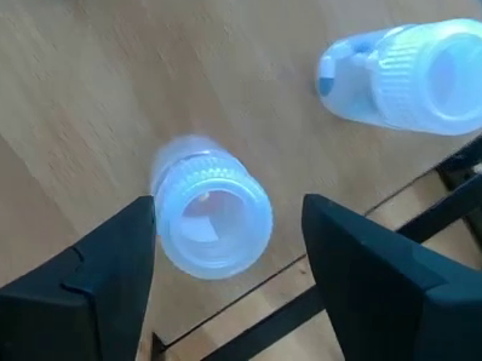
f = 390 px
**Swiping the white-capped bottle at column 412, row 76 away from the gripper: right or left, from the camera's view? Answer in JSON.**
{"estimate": "right"}

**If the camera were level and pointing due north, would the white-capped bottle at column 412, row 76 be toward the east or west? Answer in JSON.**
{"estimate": "east"}

